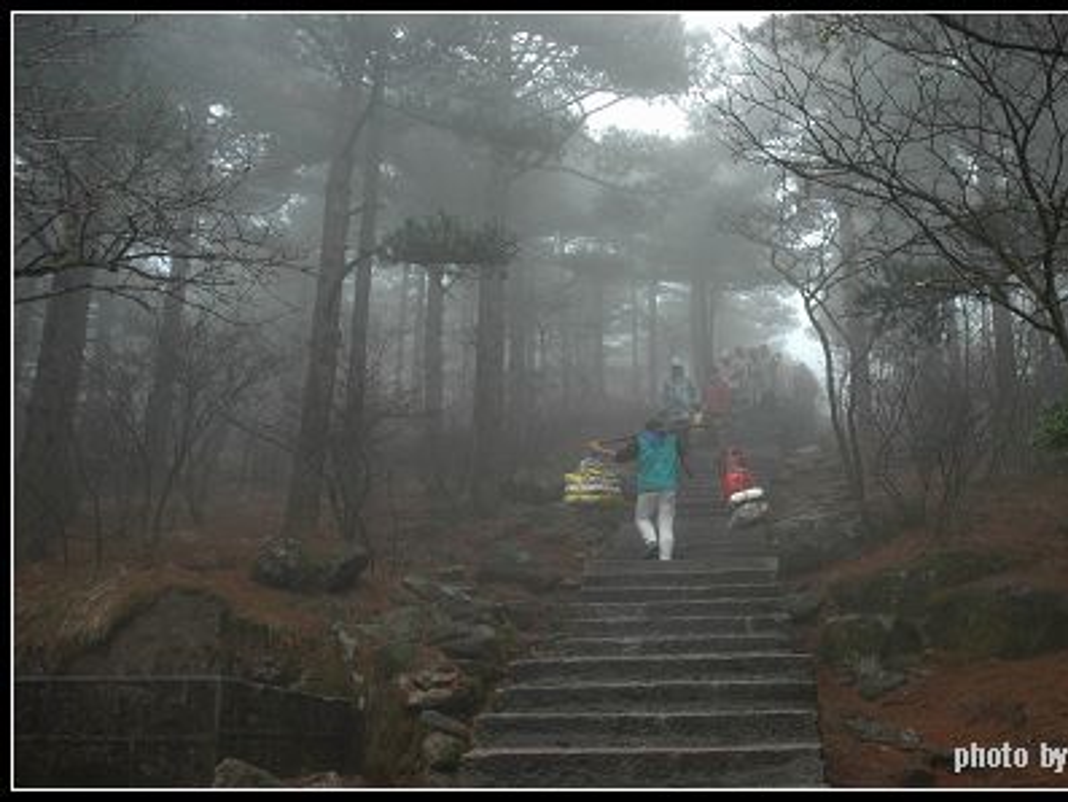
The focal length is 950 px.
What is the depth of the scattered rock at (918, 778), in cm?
613.3
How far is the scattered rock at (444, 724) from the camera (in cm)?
710.9
